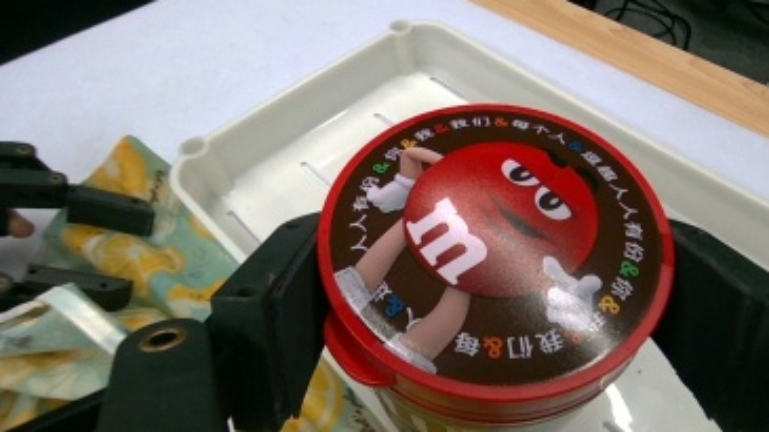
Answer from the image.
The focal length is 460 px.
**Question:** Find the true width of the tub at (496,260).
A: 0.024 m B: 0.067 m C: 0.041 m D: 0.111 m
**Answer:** B

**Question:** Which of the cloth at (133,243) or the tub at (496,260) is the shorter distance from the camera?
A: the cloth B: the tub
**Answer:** B

